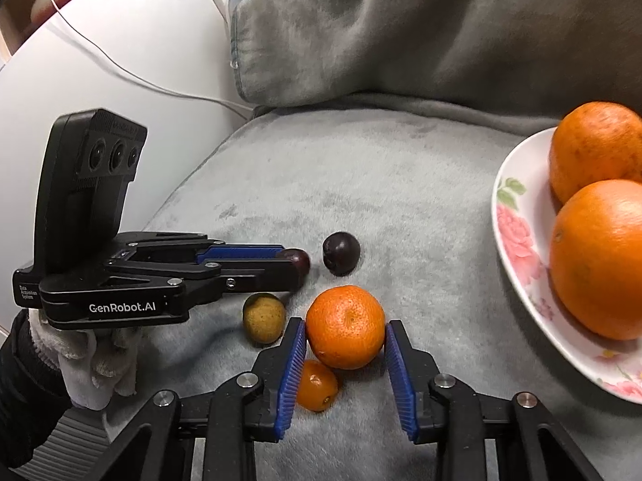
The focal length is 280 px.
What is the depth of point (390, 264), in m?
0.164
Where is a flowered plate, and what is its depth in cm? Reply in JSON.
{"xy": [519, 226], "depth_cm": 12.2}
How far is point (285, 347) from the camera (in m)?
0.099
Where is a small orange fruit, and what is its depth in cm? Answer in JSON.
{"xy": [346, 321], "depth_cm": 11.3}
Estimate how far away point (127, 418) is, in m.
0.152
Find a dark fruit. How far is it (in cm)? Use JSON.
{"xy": [341, 248], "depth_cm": 16.2}
